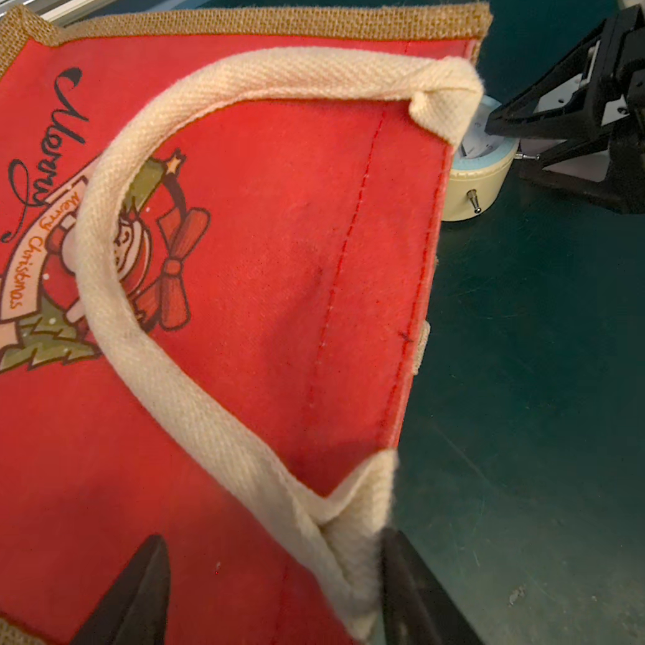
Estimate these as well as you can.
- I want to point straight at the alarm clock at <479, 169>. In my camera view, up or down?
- Up
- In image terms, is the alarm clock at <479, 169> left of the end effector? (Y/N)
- N
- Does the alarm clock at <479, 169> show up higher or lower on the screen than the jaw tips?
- Higher
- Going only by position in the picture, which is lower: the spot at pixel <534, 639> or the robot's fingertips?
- The spot at pixel <534, 639>
